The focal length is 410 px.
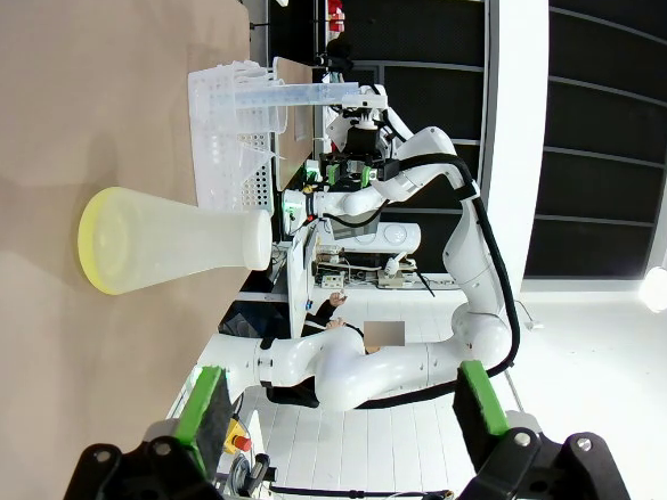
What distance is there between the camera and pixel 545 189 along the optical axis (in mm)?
4533

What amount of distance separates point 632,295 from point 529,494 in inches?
247.30

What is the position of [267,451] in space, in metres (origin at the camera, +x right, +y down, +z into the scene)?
(-0.525, 1.575, 2.939)

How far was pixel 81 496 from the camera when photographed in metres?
0.07

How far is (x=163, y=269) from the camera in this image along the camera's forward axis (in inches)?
13.48

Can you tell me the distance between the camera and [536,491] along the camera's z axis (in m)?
0.09

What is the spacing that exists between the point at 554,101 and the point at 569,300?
254.5 centimetres

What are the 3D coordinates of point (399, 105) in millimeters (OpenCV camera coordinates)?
(731, -1618, 4373)

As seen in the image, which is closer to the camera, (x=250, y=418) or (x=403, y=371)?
(x=403, y=371)

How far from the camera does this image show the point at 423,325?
4543 mm

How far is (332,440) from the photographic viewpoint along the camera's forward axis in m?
3.06

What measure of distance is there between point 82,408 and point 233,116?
0.42 metres

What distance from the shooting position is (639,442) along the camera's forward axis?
8.399 feet

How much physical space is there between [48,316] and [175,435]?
10.18 inches

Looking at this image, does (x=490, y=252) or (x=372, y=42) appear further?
(x=372, y=42)

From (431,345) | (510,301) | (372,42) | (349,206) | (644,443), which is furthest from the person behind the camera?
(372,42)

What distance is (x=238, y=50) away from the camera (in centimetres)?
76.1

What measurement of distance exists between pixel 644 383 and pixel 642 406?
376 mm

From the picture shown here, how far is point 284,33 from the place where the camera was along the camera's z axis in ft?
13.50

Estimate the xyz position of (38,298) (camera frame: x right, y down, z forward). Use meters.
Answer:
(-0.233, 0.037, 0.265)

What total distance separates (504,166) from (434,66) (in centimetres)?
136.5

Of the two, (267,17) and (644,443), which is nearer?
(644,443)

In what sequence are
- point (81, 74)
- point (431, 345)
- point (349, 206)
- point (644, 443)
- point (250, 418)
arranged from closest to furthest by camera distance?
point (81, 74), point (431, 345), point (250, 418), point (349, 206), point (644, 443)
